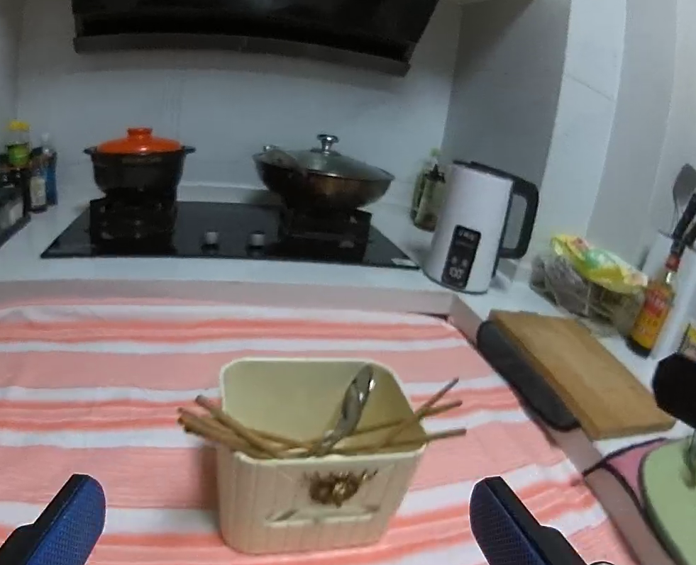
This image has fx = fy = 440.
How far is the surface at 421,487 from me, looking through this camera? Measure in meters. 0.427 m
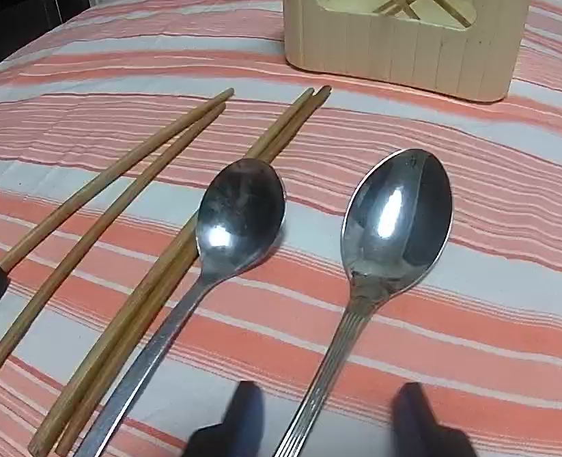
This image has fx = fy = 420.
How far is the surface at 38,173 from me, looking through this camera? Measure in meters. 0.224 m
